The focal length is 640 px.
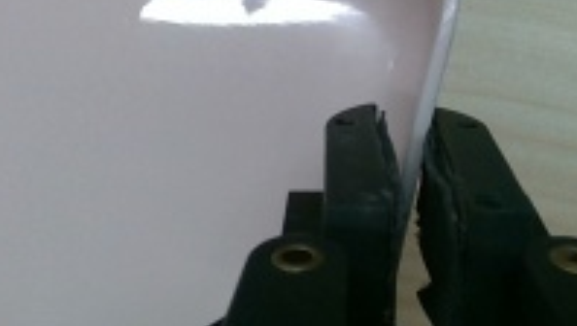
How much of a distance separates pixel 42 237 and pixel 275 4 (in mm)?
94

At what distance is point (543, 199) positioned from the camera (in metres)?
0.202

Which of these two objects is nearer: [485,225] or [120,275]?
[485,225]

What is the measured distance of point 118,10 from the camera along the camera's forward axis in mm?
189

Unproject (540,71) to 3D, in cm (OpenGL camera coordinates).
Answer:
(8.6, 3.1, -20.8)

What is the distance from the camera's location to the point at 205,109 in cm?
18.0

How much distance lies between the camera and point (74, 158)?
189 millimetres

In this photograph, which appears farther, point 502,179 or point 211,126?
point 211,126

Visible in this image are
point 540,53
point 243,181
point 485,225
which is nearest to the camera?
point 485,225

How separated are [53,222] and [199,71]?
6.0cm

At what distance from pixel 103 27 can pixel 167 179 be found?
50mm

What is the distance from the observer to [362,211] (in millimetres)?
79

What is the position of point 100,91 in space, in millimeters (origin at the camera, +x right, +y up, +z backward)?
(-54, 21, -189)

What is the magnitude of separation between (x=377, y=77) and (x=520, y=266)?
0.332 ft

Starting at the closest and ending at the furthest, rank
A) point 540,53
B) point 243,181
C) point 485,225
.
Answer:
point 485,225
point 243,181
point 540,53

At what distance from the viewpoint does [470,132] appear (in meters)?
0.098

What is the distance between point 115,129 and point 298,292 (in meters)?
0.131

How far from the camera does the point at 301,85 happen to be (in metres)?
0.174

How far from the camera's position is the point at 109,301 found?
18.3cm

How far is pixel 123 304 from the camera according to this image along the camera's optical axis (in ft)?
0.597

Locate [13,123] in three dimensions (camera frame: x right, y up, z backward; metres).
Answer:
(-0.081, 0.012, -0.194)

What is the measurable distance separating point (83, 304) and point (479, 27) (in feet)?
0.504

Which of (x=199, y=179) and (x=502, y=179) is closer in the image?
(x=502, y=179)
